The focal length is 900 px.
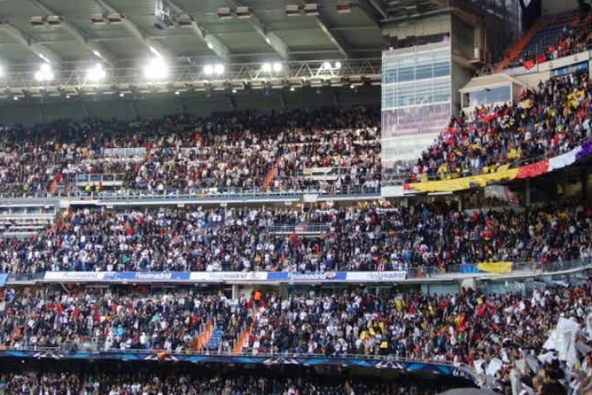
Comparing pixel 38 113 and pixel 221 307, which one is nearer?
pixel 221 307

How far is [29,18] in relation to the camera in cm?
4073

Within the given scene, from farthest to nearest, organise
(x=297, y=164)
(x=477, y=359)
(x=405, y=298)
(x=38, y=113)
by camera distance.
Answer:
(x=38, y=113), (x=297, y=164), (x=405, y=298), (x=477, y=359)

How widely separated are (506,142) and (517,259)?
430 centimetres

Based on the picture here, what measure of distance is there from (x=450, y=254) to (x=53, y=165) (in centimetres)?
2183

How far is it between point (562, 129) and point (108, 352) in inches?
720

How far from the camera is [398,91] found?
38.6 metres

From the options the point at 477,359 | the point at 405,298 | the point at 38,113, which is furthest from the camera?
the point at 38,113

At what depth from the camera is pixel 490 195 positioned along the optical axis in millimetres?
35691

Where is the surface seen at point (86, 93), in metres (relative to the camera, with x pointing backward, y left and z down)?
(-45.47, 10.59, -5.27)

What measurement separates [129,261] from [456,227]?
13742mm

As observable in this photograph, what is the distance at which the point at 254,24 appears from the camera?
3967cm

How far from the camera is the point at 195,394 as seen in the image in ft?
112

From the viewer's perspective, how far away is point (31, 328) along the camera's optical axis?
36303 mm

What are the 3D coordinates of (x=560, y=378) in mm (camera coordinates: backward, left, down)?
(-12819, -3695, 2521)

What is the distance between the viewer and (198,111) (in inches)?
1873

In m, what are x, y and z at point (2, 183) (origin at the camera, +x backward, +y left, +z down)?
(-45.27, 14.69, -0.71)

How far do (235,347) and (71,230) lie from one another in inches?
461

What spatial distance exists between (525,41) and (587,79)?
8.16 metres

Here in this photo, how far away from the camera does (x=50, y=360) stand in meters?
37.5

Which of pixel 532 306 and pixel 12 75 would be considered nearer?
pixel 532 306

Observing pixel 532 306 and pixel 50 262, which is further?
pixel 50 262

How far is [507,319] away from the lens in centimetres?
2887
